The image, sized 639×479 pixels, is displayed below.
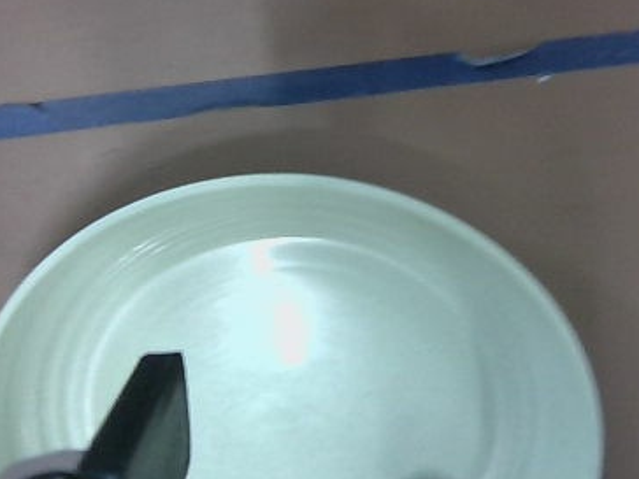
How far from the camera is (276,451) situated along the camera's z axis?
0.283 m

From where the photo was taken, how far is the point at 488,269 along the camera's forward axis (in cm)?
23.1

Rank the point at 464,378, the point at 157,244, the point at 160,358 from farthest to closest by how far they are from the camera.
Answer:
the point at 464,378 → the point at 157,244 → the point at 160,358

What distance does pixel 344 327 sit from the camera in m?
0.259

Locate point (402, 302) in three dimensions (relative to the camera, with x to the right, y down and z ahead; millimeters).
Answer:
(26, 19, 252)

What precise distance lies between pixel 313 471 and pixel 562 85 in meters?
0.152

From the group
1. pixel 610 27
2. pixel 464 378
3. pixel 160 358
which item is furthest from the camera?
pixel 464 378

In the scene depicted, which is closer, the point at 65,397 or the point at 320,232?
the point at 320,232

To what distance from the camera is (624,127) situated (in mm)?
233

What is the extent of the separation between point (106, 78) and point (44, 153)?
31 mm

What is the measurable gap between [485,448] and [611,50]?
0.135 metres

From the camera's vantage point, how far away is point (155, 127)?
0.795 feet

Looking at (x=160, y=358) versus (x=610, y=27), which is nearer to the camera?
(x=160, y=358)

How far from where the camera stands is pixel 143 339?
26.4 centimetres

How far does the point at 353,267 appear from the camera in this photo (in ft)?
0.810

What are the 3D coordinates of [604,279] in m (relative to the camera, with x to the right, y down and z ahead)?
(0.090, 0.013, 0.255)

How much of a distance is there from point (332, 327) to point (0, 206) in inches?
4.26

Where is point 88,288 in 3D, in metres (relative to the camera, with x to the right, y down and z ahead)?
(-0.068, 0.014, 0.248)

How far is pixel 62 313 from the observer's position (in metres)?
0.251

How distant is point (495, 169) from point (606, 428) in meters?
0.104

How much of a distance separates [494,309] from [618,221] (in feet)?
0.155

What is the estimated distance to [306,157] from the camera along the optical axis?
0.243 m

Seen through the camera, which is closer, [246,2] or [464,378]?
[246,2]
